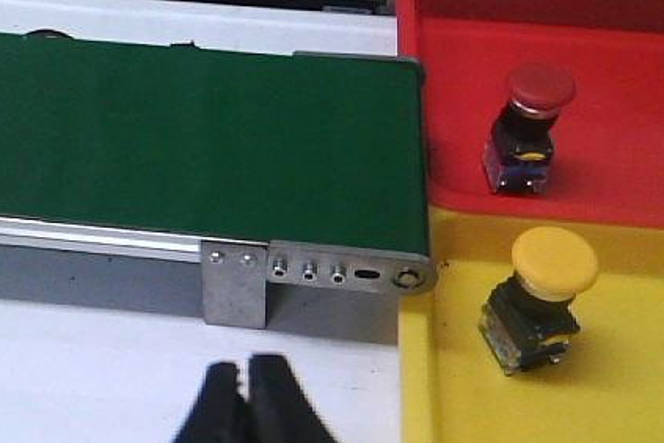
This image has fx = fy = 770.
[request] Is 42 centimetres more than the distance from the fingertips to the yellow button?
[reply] yes
